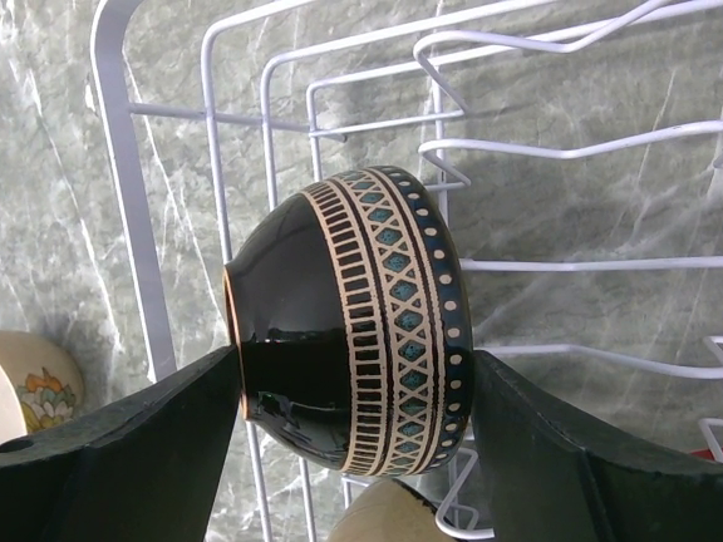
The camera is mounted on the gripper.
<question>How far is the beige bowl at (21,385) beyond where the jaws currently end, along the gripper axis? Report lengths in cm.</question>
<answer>8.9</answer>
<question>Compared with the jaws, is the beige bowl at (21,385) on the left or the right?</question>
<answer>left</answer>
